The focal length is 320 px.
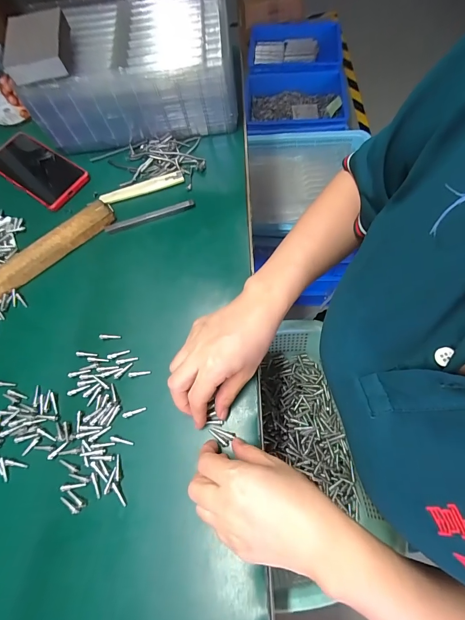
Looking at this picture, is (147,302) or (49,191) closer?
(147,302)

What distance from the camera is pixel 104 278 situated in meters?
0.413

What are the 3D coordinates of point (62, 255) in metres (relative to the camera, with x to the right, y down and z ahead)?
(-0.221, -0.071, 0.427)

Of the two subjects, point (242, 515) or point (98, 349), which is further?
point (98, 349)

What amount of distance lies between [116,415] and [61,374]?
8.4 cm

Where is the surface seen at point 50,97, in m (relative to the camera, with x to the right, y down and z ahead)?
(-0.230, -0.271, 0.420)

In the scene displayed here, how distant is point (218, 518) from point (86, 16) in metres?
0.621

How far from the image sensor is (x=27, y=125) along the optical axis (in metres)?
0.533

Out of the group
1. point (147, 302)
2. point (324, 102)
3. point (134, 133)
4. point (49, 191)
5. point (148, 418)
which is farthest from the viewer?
point (324, 102)

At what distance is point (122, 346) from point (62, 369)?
71 mm

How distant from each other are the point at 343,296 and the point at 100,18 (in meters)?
0.503

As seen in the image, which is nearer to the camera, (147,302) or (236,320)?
(236,320)

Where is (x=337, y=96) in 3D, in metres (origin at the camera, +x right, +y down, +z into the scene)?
(0.431, -0.870, 1.306)

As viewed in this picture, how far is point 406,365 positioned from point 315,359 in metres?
0.295

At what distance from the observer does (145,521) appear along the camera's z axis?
308 mm

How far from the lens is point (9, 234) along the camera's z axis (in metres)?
0.451

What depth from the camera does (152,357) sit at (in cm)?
37.0

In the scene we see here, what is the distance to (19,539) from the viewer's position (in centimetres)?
31.3

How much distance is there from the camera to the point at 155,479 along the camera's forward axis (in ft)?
1.058

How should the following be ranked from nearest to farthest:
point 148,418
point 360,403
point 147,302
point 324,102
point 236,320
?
point 360,403, point 236,320, point 148,418, point 147,302, point 324,102

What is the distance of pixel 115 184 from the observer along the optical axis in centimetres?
47.4

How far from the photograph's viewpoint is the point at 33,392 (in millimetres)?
367

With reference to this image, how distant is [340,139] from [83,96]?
2.016 feet
